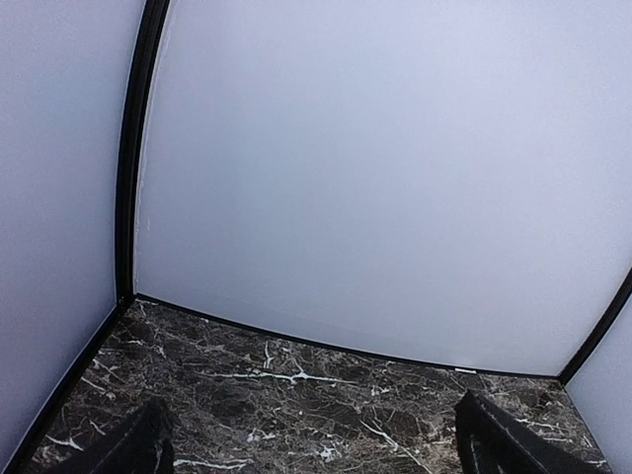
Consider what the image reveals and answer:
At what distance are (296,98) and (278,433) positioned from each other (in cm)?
51.4

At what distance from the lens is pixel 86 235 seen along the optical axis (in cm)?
46.6

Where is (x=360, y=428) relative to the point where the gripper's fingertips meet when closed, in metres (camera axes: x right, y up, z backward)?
(0.086, -0.259, -0.404)

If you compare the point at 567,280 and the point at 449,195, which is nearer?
the point at 449,195

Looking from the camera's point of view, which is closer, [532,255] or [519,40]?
[519,40]

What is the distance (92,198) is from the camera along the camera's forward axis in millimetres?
463

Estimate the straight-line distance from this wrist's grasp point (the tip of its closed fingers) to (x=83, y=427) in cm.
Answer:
45.3

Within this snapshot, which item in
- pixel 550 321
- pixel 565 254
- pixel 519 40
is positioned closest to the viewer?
pixel 519 40

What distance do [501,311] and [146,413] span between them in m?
0.76

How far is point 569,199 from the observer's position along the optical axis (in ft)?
1.81

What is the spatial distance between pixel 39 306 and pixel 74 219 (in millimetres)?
139

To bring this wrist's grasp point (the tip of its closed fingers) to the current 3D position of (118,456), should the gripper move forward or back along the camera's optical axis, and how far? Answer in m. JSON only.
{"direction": "back", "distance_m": 0.032}

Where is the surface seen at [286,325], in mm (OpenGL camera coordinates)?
(-42, -177, -674)

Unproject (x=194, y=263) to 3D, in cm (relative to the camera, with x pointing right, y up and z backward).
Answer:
(-21.6, -4.7, -62.0)

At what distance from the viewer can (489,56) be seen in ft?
1.49

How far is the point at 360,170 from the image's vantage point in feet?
1.78

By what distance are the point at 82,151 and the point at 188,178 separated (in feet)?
0.64

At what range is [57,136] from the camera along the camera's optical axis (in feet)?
1.08

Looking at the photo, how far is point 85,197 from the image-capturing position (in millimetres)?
440

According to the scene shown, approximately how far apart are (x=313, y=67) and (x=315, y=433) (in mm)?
566

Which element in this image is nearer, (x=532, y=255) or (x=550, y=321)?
(x=532, y=255)

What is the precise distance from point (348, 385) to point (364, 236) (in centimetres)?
27.5

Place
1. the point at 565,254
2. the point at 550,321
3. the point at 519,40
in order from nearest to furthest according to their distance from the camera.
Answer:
the point at 519,40
the point at 565,254
the point at 550,321

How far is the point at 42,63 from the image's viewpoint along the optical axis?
0.838 feet

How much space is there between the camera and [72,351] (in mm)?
462

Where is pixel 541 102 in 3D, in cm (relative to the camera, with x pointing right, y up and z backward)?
(42.4, 24.7, -47.9)

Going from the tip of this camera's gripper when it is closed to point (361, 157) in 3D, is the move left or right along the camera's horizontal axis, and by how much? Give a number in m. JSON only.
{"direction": "right", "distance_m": 0.086}
